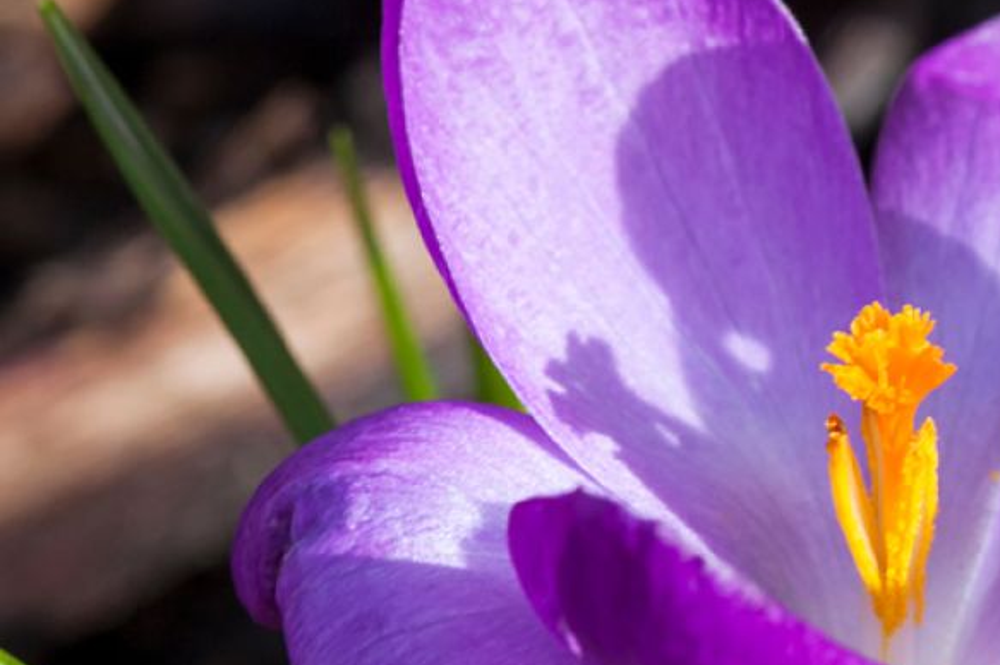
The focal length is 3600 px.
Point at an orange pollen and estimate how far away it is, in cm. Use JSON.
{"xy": [891, 455], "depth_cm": 17.6}
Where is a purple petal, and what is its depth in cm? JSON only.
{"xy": [632, 187], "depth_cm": 18.1}
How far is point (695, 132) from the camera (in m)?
0.181
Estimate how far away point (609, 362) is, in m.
0.180
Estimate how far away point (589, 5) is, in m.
0.179
